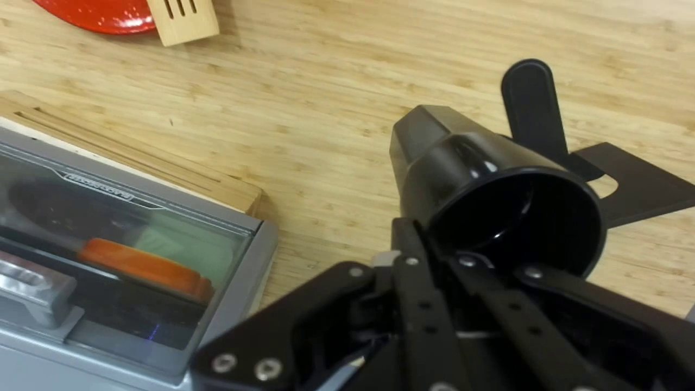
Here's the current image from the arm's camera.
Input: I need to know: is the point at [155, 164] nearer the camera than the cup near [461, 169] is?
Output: no
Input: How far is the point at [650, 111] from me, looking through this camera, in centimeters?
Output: around 39.1 cm
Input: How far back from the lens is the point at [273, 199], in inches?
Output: around 18.7 in
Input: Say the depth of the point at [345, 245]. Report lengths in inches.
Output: around 19.4 in
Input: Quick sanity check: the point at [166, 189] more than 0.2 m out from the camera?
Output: yes
